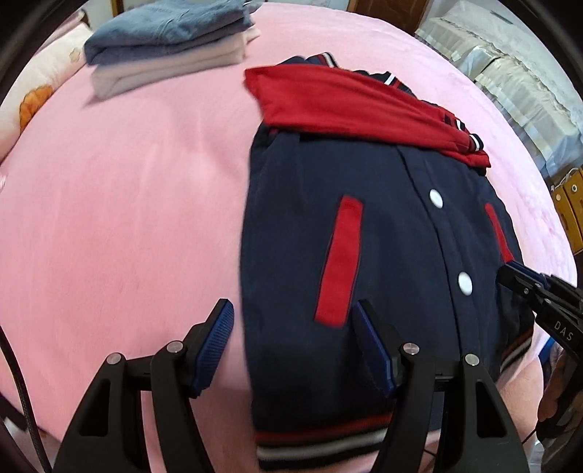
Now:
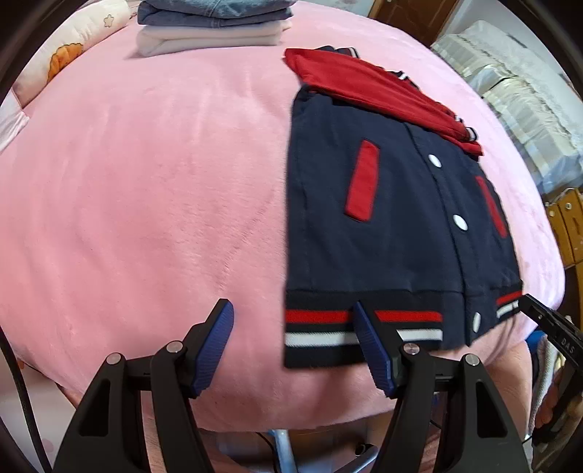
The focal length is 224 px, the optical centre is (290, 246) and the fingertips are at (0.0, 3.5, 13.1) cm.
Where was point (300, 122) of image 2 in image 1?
[257, 186]
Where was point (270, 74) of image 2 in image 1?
[226, 110]
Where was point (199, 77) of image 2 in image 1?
[148, 130]
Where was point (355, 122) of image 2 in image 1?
[331, 166]
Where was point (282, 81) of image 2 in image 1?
[238, 119]
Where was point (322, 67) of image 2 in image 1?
[290, 87]
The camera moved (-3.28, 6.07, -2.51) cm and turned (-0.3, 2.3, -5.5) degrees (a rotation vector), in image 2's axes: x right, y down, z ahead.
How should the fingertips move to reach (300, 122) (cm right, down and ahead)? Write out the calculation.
In image 1: (257, 186)
Lens distortion: too large to triangulate
Depth by eye ≈ 16.6 cm
Right of the camera ≈ 0.8 cm
Down from the camera ≈ -10.3 cm
Offset = (right, down, depth) - fingertips = (0.8, -10.3, 16.6) - (0.0, 3.5, 13.1) = (0.8, -13.8, 3.5) cm
Between the fingers? no
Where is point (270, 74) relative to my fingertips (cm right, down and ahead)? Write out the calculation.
In image 1: (226, 110)
Lens distortion: too large to triangulate
Depth by eye ≈ 19.3 cm
Right of the camera ≈ -2.2 cm
Down from the camera ≈ -19.1 cm
Offset = (right, down, depth) - fingertips = (-2.2, -19.1, 19.3) - (0.0, 3.5, 13.1) = (-2.2, -22.6, 6.2) cm
Between the fingers? no
